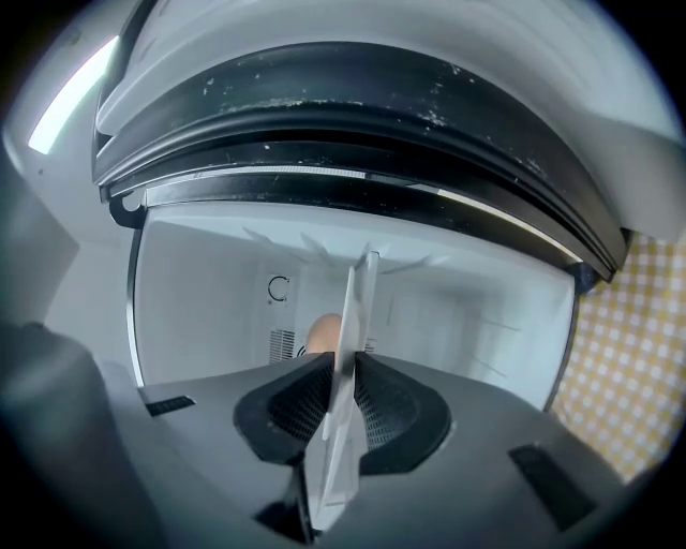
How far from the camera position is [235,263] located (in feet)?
0.70

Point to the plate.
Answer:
(359, 291)

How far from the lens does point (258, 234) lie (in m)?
0.12

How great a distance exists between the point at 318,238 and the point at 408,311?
0.785 ft

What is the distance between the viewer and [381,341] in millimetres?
285

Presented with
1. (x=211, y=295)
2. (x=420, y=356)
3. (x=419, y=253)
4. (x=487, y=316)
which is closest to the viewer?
(x=419, y=253)

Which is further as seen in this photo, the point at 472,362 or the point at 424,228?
the point at 472,362

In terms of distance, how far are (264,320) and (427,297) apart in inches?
12.22

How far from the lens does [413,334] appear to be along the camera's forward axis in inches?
11.11

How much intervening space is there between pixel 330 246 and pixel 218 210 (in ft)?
0.26

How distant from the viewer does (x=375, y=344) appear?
28.4cm

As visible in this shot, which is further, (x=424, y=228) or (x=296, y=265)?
(x=296, y=265)

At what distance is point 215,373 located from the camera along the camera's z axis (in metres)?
0.18

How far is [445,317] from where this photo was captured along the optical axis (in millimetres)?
274

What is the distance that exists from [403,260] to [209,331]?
246 mm

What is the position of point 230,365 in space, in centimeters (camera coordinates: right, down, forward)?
(-18.7, 14.7, 21.4)

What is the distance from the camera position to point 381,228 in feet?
0.24

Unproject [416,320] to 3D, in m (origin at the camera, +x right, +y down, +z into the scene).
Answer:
(0.133, 0.083, 0.283)
